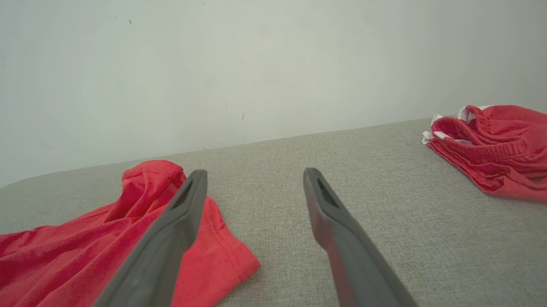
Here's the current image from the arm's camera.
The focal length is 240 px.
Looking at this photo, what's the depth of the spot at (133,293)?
The range from the camera to the spot at (133,293) is 5.3 cm.
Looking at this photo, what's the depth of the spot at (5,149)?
The range from the camera to the spot at (5,149) is 66.0 cm.
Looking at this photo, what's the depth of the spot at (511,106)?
The range from the camera to the spot at (511,106) is 30.6 cm.
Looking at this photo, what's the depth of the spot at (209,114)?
The range from the camera to the spot at (209,114) is 58.4 cm.
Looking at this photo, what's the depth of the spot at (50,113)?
The range from the camera to the spot at (50,113) is 60.3 cm.
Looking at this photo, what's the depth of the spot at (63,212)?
The range from the camera to the spot at (63,212) is 30.8 cm.
